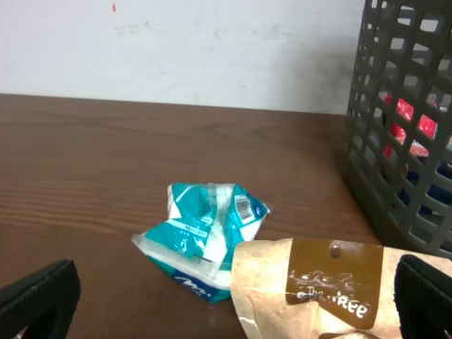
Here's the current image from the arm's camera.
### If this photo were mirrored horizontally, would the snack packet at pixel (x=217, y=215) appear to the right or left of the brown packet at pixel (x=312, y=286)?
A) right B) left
A)

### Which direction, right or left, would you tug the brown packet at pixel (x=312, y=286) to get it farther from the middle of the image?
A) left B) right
B)

